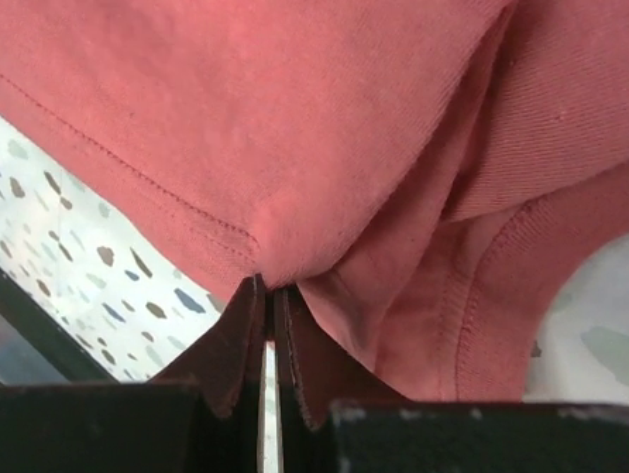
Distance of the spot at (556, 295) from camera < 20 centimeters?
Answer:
Yes.
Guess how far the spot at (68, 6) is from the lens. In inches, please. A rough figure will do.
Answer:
~6 inches.
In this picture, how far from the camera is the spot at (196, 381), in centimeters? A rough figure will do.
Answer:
~8 centimeters.
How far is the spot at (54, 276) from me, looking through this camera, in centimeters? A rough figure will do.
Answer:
~37 centimeters.
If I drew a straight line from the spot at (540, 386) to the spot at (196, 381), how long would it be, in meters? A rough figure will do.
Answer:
~0.11 meters.
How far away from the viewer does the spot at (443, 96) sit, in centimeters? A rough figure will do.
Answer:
~10 centimeters.
